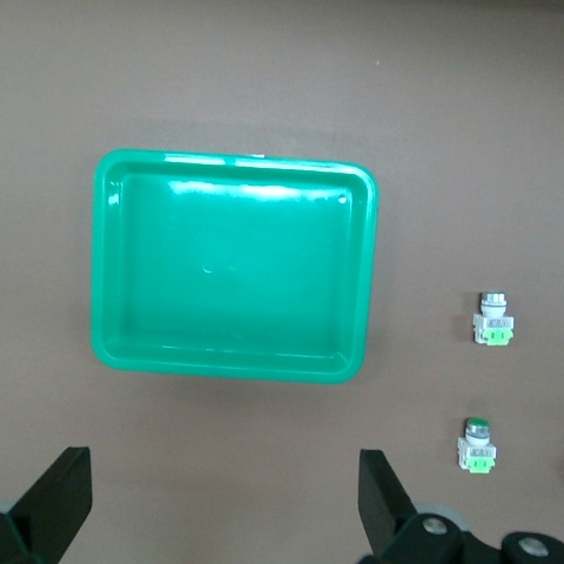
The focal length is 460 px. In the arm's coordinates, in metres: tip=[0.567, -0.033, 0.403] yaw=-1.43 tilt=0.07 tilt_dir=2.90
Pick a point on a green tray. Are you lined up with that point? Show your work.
Green tray: pixel (232, 261)
Where the gripper would land: (255, 287)
Offset right in the picture ≈ -0.029 m
Offset up in the picture ≈ 0.032 m
Picture right, in the arm's axes = (cos(yaw), sin(yaw)) = (cos(-1.43), sin(-1.43)) = (0.140, -0.990)
Picture up, in the arm's axes = (-sin(yaw), cos(yaw)) = (0.990, 0.140)
Move = offset right · picture right + offset up · picture up = -0.029 · (0.140, -0.990) + 0.032 · (0.990, 0.140) = (0.028, 0.033) m
Target = tip + move = (0.567, -0.033) + (0.028, 0.033) = (0.595, 0.000) m
Distance to move = √(0.028² + 0.033²) = 0.043 m
Lined up (within 0.02 m)? 0.043 ≥ 0.02, so no
